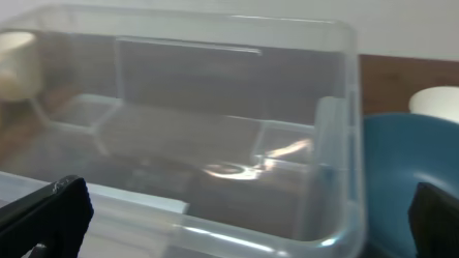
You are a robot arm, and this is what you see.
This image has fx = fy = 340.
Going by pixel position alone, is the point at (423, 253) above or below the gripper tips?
below
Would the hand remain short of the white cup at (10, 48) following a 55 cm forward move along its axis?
nope
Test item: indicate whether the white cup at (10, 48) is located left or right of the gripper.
left
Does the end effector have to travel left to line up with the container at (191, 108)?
yep
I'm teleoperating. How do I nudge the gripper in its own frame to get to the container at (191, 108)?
left: 7.1 cm, down: 13.8 cm, forward: 31.2 cm
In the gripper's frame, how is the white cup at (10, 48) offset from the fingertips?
left: 27.3 cm, down: 5.0 cm, forward: 29.4 cm
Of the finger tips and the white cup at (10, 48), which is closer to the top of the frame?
the white cup at (10, 48)
